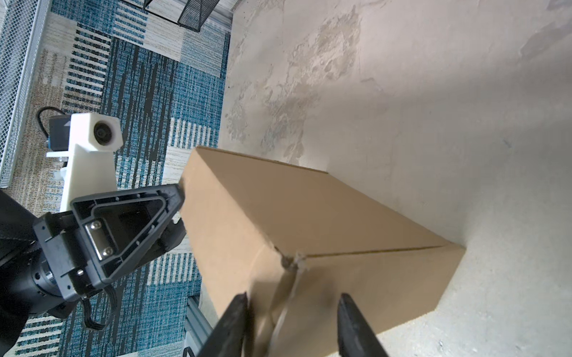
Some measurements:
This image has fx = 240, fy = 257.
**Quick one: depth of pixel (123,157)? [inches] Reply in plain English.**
Pixel (123,157) appears at a camera distance of 22.6 in.

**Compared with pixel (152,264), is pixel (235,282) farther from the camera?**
Nope.

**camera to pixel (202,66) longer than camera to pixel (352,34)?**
Yep.

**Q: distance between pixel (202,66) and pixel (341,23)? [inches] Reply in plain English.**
Straight-line distance, pixel (202,66) to pixel (341,23): 19.6 in.

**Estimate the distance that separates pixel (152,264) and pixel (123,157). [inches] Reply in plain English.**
The straight-line distance between pixel (152,264) and pixel (123,157) is 9.9 in.

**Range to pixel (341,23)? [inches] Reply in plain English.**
Looking through the camera, pixel (341,23) is about 11.6 in away.

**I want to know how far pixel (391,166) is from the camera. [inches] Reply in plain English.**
The estimated depth of pixel (391,166) from the camera is 8.7 in.

